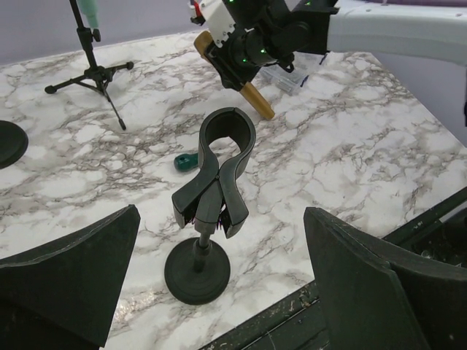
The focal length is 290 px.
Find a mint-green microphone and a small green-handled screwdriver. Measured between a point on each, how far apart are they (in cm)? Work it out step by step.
Mint-green microphone: pixel (91, 17), depth ≈ 55.8 cm
Small green-handled screwdriver: pixel (185, 162), depth ≈ 54.8 cm
Difference in the image plane ≈ 34.3 cm
Depth difference = 55.8 − 54.8 = 1.0 cm
Straight-line distance = √(difference in the image plane² + depth difference²) = √(34.3² + 1.0²) = 34.3 cm
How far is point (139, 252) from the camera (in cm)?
48.3
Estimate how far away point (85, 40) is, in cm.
51.3
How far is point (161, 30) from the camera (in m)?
0.764
